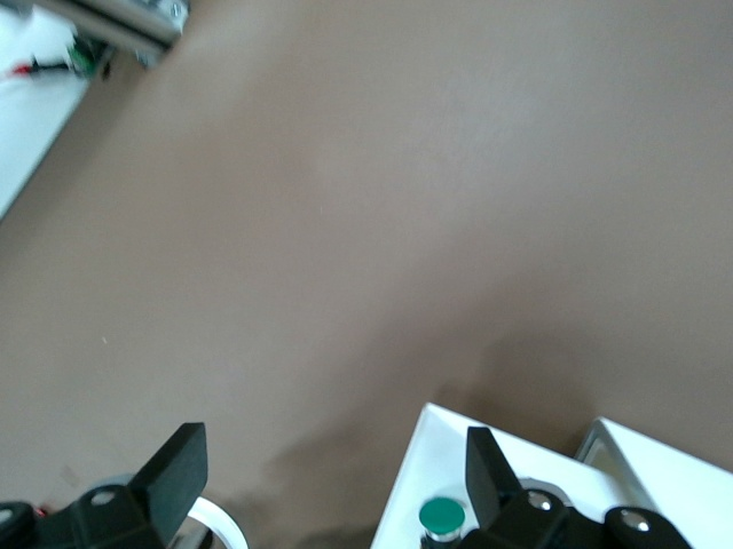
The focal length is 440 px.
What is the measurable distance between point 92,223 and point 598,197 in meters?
0.542

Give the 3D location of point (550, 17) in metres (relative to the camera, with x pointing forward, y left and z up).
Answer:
(0.374, -0.154, 0.221)

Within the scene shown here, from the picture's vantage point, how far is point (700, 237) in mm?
379

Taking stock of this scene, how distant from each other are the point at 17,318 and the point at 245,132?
15.79 inches

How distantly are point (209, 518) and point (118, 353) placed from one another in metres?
0.230

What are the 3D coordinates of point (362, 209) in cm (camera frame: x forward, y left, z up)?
(44.1, 0.7, 6.6)

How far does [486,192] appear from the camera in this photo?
1.352 ft

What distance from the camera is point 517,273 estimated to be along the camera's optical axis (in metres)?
0.419

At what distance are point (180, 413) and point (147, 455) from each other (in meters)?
0.086

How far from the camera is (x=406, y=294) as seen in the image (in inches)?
17.59

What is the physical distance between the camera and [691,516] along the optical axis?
0.324 m

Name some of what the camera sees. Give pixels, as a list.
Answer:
- green cap [441, 518]

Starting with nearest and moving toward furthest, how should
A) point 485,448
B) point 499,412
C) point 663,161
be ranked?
1. point 485,448
2. point 663,161
3. point 499,412

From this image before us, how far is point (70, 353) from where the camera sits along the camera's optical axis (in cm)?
55.8

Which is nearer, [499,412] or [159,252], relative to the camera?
[499,412]

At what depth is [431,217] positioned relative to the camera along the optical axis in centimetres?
42.8

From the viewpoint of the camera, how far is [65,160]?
0.506 m

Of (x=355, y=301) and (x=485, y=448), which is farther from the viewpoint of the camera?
(x=355, y=301)
